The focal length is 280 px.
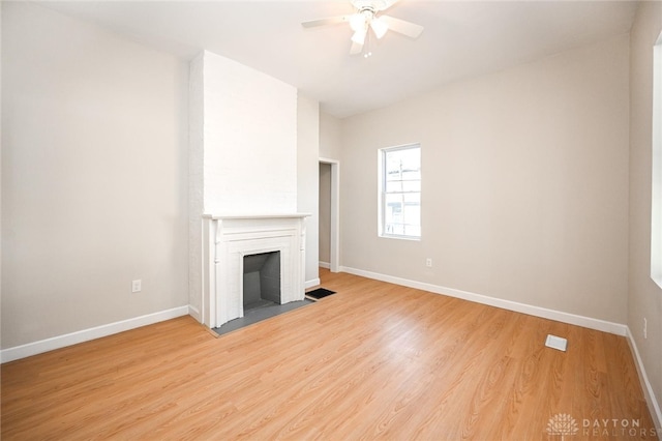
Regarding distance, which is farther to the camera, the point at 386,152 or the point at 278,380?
the point at 386,152

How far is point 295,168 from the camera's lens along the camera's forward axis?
12.9ft

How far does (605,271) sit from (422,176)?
2.27m

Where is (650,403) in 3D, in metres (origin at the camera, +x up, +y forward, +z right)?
(-1.12, 1.69, 1.95)

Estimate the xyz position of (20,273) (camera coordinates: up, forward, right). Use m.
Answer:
(-0.44, 2.27, -2.55)

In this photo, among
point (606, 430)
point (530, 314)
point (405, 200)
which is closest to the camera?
point (606, 430)

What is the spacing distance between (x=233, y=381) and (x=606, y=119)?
4109 millimetres

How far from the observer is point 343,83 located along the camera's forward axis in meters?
3.74

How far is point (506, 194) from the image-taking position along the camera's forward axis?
3.36 metres

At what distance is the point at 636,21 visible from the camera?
234 centimetres

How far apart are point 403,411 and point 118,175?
320cm

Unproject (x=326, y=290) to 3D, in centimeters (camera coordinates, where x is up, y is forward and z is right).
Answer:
(-105, 415, -7)

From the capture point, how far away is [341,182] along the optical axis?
5.23m

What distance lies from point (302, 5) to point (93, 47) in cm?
201

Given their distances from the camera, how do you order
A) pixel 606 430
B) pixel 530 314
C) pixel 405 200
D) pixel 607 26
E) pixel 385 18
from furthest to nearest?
pixel 405 200, pixel 530 314, pixel 607 26, pixel 385 18, pixel 606 430

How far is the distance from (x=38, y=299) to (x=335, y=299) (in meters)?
2.93

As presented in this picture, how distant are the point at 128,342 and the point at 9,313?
88cm

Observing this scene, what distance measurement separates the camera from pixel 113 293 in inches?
107

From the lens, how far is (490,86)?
3449 mm

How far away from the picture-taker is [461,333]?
2738 millimetres

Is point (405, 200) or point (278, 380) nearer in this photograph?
point (278, 380)

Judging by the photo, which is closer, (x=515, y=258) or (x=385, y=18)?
(x=385, y=18)

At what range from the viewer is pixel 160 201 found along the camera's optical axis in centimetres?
303
